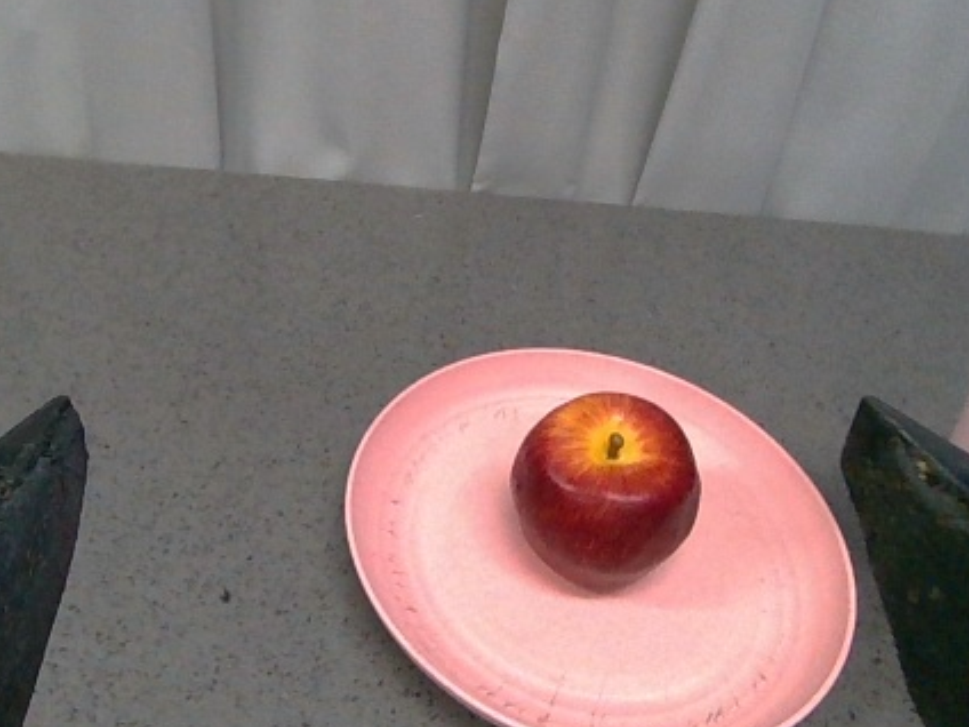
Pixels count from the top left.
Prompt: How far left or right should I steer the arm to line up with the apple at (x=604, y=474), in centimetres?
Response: 8.6cm to the right

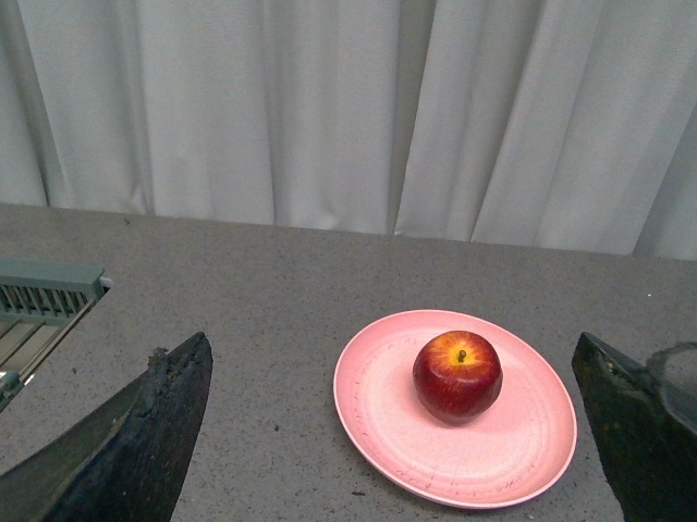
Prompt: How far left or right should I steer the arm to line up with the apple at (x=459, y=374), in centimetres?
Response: 8.6cm to the right

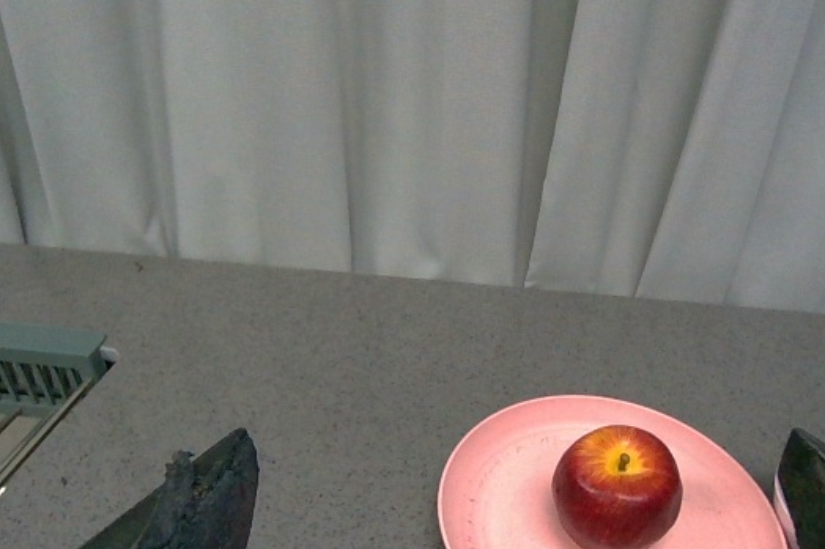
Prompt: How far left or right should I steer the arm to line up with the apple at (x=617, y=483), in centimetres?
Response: 8.8cm to the right

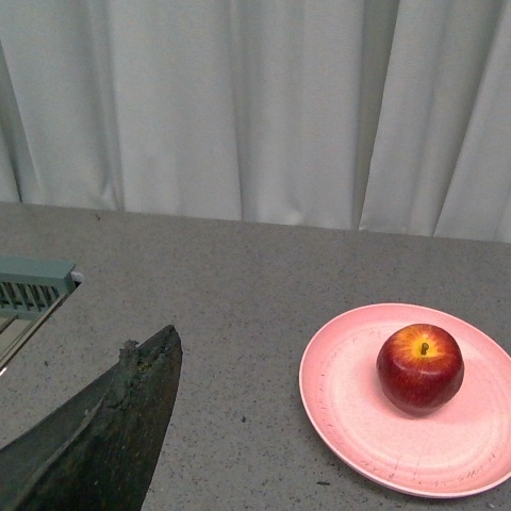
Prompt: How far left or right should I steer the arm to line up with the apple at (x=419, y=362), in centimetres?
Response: 8.4cm to the right

